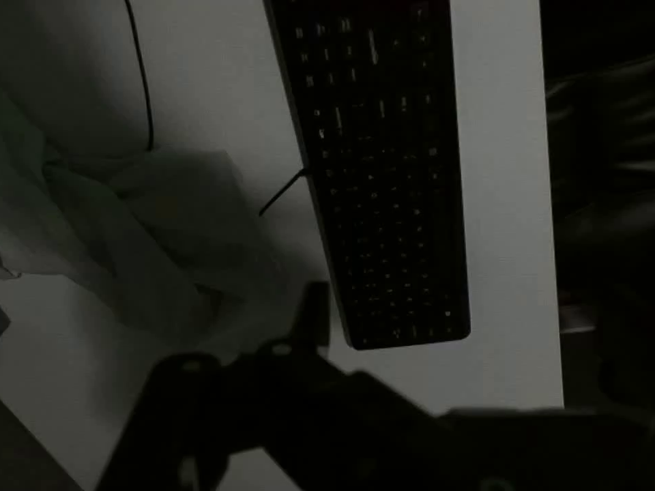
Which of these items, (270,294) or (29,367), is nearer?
(270,294)

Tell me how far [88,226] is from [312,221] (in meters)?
0.215

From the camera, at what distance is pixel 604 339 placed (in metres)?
0.150

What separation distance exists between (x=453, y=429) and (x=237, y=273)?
46.6 centimetres

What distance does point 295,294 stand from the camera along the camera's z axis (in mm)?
575

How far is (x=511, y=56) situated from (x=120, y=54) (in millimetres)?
335

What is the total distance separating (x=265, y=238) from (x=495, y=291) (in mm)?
253

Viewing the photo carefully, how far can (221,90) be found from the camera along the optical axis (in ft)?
1.501

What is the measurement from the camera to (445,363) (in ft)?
1.962

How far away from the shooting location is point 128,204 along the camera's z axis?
495 mm

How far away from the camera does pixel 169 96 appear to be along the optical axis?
0.468 m

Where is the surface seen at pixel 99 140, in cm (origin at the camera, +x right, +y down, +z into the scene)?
(-22.0, -10.3, 50.7)

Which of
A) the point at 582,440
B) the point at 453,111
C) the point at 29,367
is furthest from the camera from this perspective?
the point at 29,367

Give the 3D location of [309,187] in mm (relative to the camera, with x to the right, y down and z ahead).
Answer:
(-17, -57, 497)

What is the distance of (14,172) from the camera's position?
0.477 meters

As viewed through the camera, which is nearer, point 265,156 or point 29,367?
point 265,156

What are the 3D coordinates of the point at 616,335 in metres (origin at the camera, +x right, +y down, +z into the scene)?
(0.086, 0.027, 0.142)

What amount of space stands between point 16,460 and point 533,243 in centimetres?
82.4

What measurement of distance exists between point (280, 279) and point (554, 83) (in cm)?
48.6

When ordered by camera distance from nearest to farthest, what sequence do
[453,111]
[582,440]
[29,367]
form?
[582,440] → [453,111] → [29,367]

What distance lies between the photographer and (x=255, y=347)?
0.647 m

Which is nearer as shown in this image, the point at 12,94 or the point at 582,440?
the point at 582,440

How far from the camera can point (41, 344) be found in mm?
707
